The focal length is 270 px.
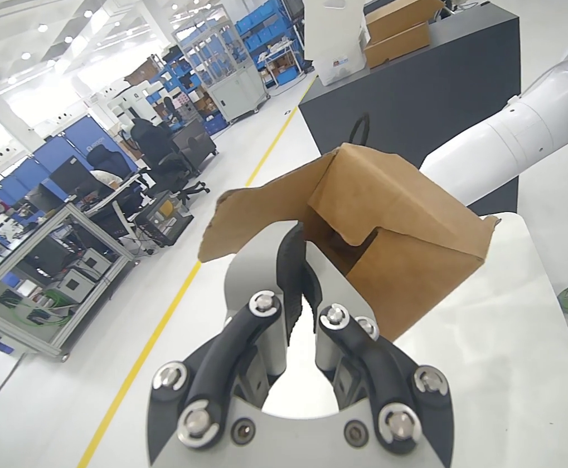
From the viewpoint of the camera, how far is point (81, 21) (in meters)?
5.607

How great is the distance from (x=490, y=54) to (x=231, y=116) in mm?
5566

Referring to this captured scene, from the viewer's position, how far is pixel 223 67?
526.2 centimetres

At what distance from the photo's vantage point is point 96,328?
247.9 centimetres

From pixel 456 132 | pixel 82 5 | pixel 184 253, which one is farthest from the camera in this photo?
pixel 82 5

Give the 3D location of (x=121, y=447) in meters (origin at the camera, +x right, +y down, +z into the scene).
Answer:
(-0.904, 1.180, 1.386)

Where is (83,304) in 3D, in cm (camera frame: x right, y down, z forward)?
(-192.0, 67.3, 253.8)

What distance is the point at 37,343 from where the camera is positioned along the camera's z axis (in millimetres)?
2216

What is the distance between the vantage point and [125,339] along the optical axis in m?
2.109

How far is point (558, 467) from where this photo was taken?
245 mm

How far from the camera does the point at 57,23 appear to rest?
5267 millimetres

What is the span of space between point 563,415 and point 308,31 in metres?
1.184

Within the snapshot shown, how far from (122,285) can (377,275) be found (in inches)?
129.25

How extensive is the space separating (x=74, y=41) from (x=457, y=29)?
7.961 m

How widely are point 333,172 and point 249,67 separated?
20.631ft

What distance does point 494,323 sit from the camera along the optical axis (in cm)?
39.5

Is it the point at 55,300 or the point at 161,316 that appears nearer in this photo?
the point at 161,316

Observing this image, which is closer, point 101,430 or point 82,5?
point 101,430

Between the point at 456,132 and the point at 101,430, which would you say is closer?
the point at 456,132

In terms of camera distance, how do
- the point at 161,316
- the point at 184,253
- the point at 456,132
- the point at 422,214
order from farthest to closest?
the point at 184,253 → the point at 161,316 → the point at 456,132 → the point at 422,214

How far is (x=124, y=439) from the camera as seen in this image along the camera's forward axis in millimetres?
1420

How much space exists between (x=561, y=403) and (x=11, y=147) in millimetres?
7847

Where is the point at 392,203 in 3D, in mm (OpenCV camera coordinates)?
(54, -15, 130)
